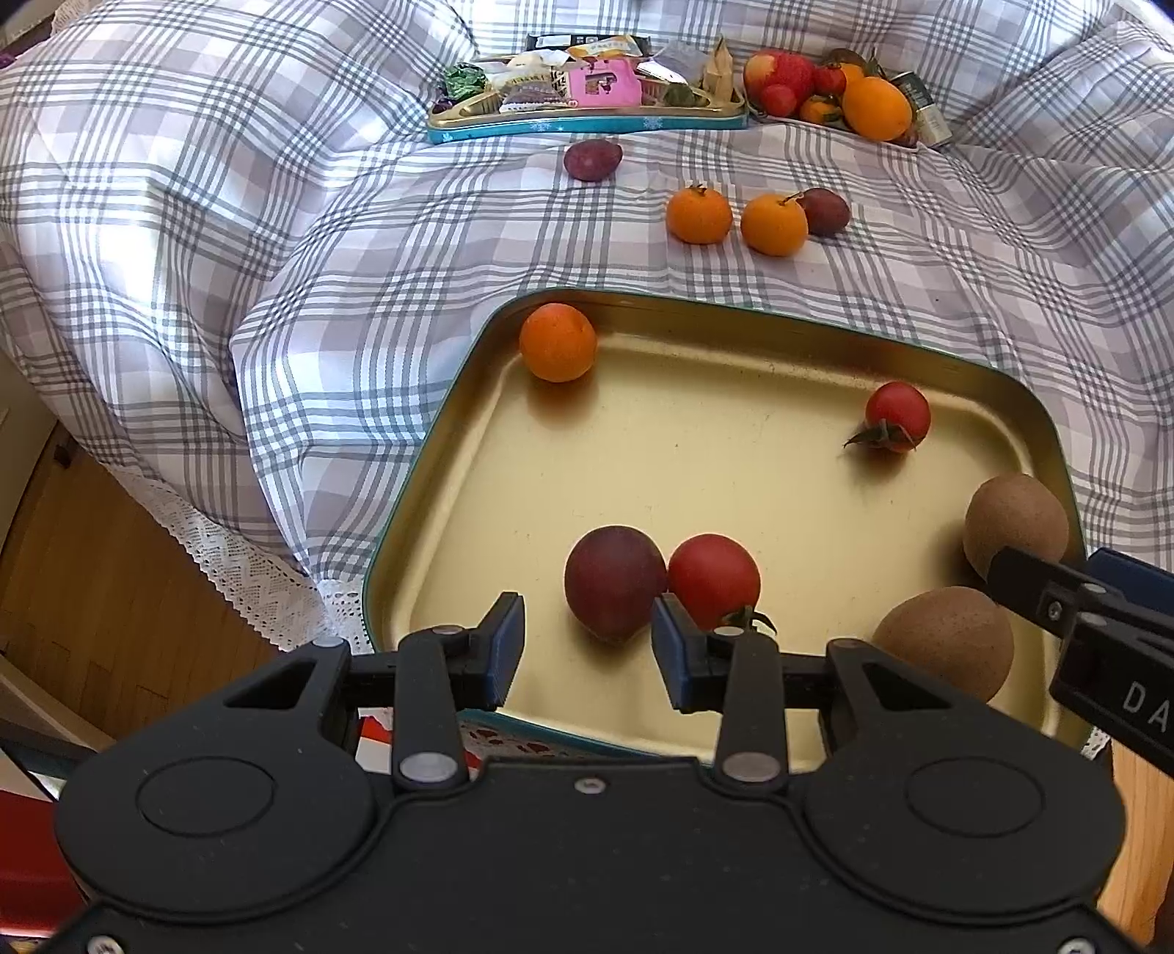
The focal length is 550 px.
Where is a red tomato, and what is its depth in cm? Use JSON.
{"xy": [714, 580], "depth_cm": 19.1}
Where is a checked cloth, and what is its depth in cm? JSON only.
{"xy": [221, 221], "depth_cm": 31.2}
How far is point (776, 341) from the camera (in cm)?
26.6
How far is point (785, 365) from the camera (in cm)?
27.1
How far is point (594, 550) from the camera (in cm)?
19.2
